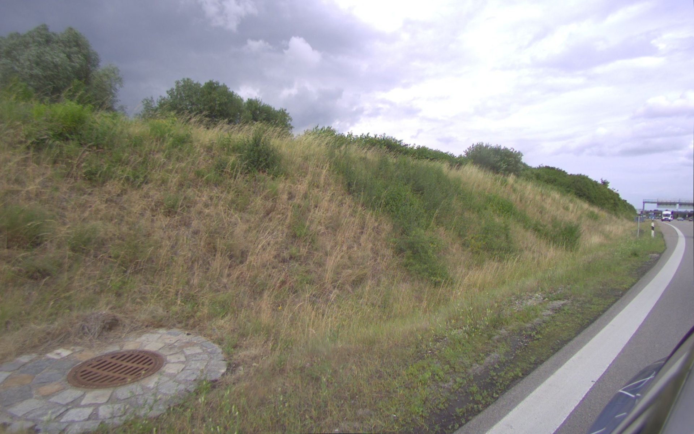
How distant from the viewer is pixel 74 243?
5237 mm

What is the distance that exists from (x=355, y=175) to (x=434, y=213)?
300 centimetres

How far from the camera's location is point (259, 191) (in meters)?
8.85

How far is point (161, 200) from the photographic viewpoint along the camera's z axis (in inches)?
272

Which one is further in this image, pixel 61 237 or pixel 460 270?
pixel 460 270

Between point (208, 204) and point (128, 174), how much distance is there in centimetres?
160

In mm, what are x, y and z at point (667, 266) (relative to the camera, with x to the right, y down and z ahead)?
(9173, 1454, 10111)

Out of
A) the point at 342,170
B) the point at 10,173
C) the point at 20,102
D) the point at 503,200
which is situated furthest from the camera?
the point at 503,200

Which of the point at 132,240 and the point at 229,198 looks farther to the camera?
the point at 229,198

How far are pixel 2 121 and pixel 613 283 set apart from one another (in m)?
13.1

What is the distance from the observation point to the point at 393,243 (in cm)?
935

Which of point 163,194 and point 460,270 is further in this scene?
point 460,270

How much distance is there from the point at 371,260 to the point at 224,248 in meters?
3.47

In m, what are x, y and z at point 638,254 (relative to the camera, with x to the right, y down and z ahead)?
(11.20, 1.51, 13.57)

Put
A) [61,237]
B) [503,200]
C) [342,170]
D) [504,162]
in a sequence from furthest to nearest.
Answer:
[504,162] → [503,200] → [342,170] → [61,237]

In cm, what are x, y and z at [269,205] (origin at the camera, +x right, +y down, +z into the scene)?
(-173, -17, 855)

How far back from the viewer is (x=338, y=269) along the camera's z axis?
7741mm

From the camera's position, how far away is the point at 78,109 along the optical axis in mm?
7534

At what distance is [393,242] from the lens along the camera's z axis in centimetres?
939

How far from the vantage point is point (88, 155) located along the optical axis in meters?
7.17

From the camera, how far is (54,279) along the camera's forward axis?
4719 millimetres

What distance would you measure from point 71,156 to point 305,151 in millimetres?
6895

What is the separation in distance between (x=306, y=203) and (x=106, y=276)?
498cm
